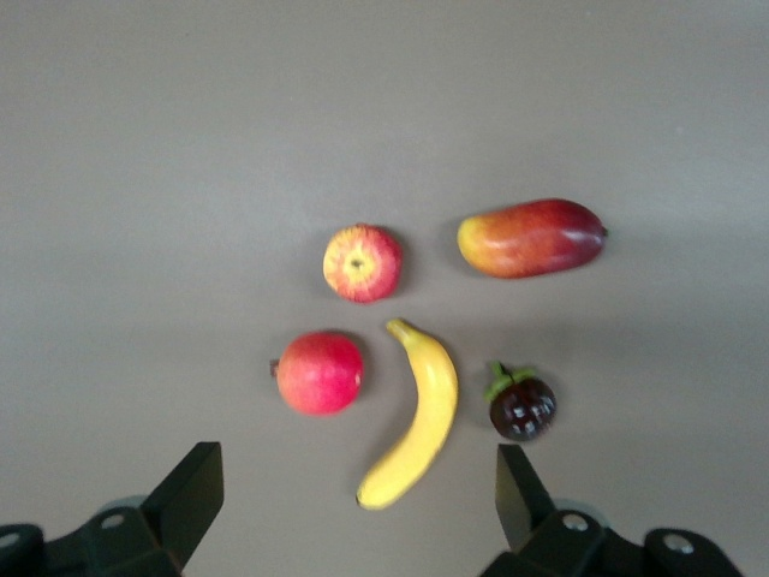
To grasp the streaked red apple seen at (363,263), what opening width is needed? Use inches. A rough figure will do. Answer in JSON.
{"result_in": 3}

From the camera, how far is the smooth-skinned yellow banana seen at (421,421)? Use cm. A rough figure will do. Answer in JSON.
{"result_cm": 44}

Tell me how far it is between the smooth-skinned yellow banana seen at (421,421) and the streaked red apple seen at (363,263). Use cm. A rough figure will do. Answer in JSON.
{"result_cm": 16}

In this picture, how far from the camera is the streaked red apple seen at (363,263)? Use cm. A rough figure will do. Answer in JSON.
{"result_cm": 39}

